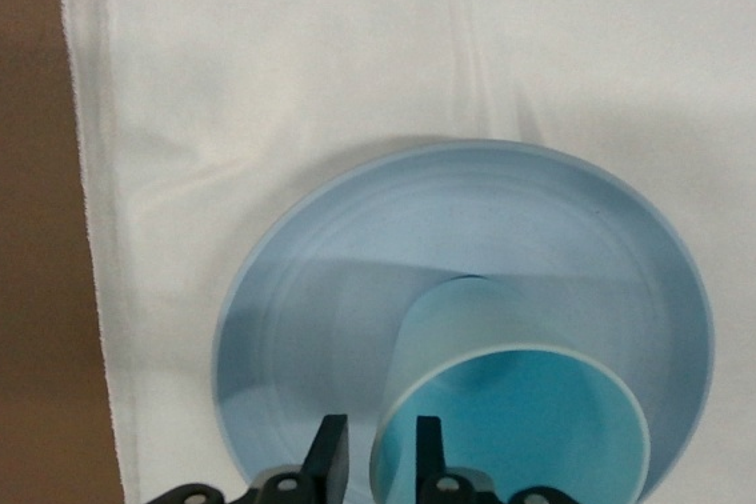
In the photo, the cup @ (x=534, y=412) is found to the right of the gripper.
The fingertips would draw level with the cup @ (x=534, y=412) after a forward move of 31mm.
